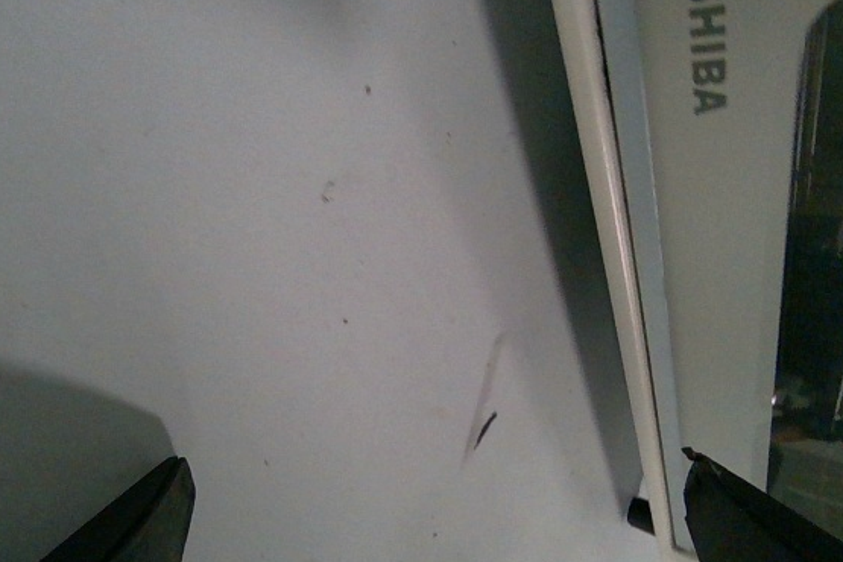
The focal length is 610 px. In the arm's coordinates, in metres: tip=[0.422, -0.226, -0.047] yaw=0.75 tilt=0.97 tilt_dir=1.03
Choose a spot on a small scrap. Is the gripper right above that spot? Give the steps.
Small scrap: at (488, 424)
Spot straight below the gripper: (288, 415)
Gap right in the picture ≈ 0.084 m
Gap up in the picture ≈ -0.030 m
Picture right, in the arm's axes = (cos(yaw), sin(yaw)) = (cos(0.75), sin(0.75)) = (0.732, 0.682)
Picture up, in the arm's axes = (-sin(yaw), cos(yaw)) = (-0.682, 0.732)
Move = gap right × picture right + gap up × picture up = 0.084 × (0.732, 0.682) + (-0.030) × (-0.682, 0.732) = (0.082, 0.035) m
Goal = tip + move = (0.422, -0.226) + (0.082, 0.035) = (0.504, -0.191) m
Length of the move = √(0.082² + 0.035²) = 0.089 m
Lined up (within 0.02 m)? 0.089 ≥ 0.02, so no
